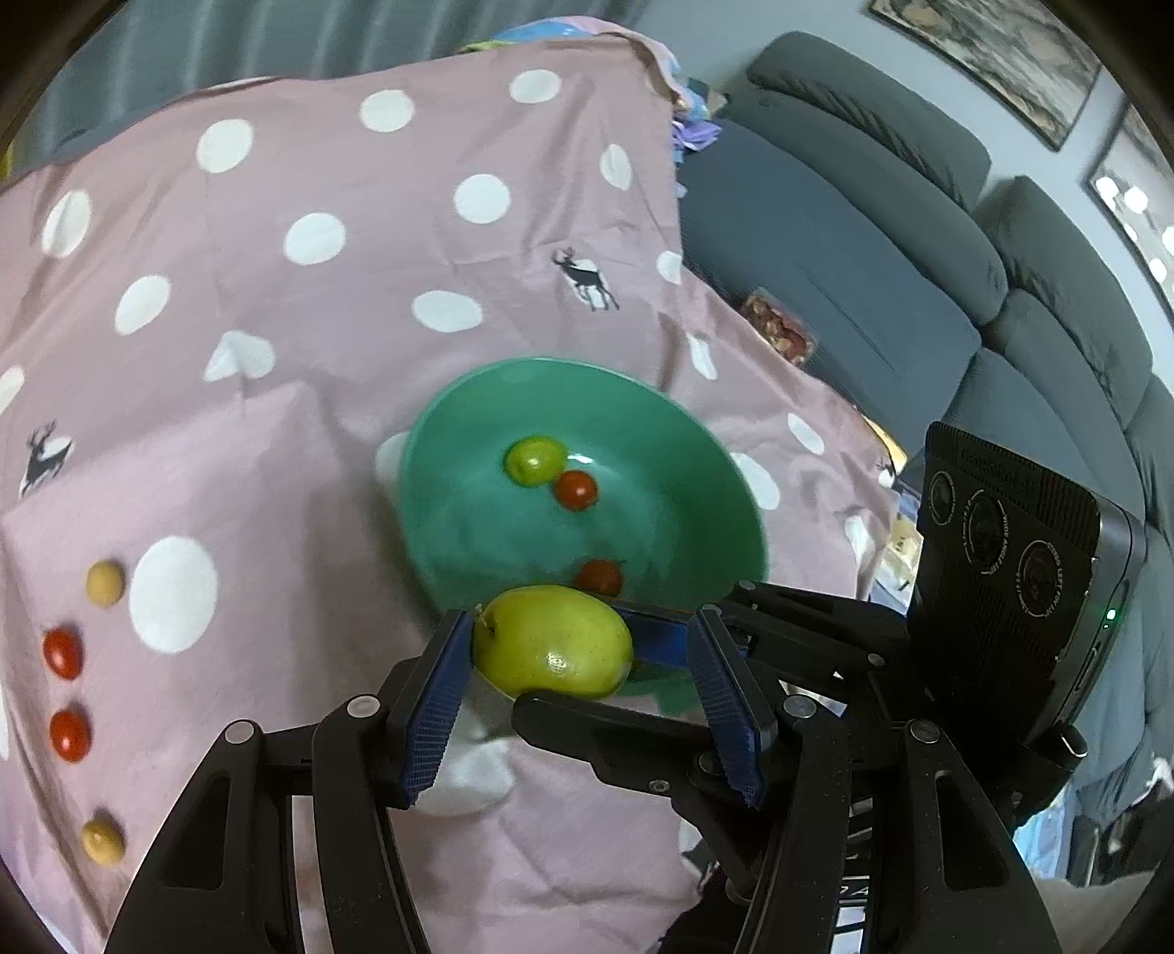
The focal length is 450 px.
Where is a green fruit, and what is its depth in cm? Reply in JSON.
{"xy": [540, 637], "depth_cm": 10.6}
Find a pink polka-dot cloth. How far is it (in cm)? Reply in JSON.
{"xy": [238, 299], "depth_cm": 29.8}
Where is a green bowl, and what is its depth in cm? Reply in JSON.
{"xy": [674, 511], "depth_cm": 32.2}
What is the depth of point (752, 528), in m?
0.26
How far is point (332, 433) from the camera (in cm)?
24.8
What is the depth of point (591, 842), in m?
0.18
